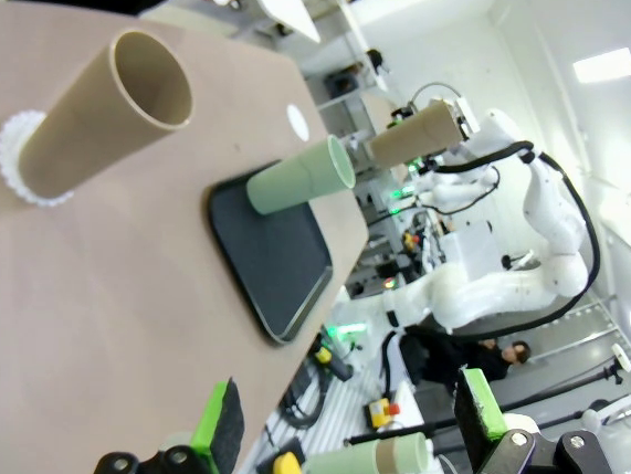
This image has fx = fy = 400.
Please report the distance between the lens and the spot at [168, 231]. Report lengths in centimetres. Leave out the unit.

45.1

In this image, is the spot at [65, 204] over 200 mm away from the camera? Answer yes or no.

Yes

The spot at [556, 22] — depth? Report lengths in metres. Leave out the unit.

2.944

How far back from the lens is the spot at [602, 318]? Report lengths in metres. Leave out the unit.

3.834

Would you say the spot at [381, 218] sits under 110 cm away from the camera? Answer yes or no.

No

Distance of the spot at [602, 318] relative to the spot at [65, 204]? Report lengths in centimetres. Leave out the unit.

514.2

